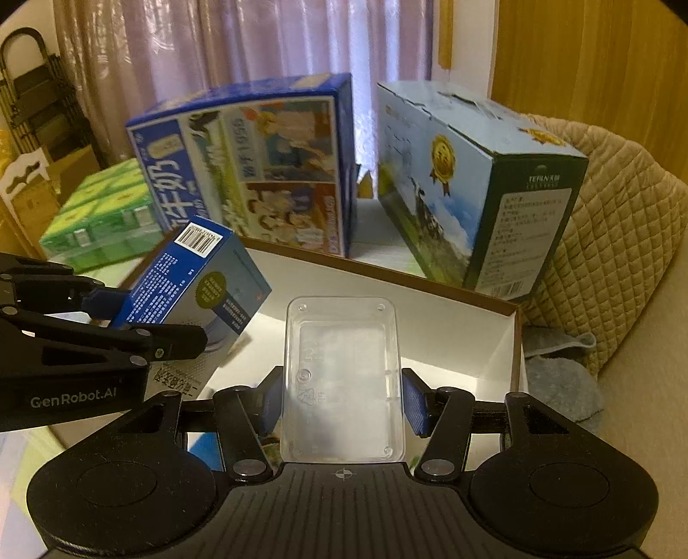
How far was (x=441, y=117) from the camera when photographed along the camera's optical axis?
258 millimetres

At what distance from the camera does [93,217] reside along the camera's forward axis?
38.9 centimetres

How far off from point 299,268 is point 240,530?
252 mm

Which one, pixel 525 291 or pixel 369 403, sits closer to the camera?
pixel 369 403

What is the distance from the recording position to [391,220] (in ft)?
1.578

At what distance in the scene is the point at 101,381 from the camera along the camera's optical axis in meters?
0.082

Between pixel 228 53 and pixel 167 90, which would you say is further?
pixel 167 90

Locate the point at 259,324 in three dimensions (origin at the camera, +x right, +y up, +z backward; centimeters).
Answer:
(-9.8, -3.1, -36.3)

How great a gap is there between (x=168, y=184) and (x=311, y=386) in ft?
1.234

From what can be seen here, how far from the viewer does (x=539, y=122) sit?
12.68 inches

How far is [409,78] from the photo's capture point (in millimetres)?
998

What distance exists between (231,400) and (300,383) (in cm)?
4.4

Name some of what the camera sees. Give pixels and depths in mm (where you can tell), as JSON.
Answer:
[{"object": "clear plastic container", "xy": [342, 374]}, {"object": "tray", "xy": [473, 344], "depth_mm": 265}, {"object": "quilted beige cover", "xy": [623, 236]}, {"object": "grey-blue cloth", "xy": [563, 382], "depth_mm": 446}]

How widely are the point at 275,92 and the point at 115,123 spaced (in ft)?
5.348

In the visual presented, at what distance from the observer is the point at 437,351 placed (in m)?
0.293

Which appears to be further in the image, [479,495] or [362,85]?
[362,85]

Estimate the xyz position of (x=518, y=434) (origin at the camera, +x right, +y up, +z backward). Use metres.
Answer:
(0.042, -0.033, -0.064)

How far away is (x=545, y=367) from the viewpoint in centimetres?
46.8
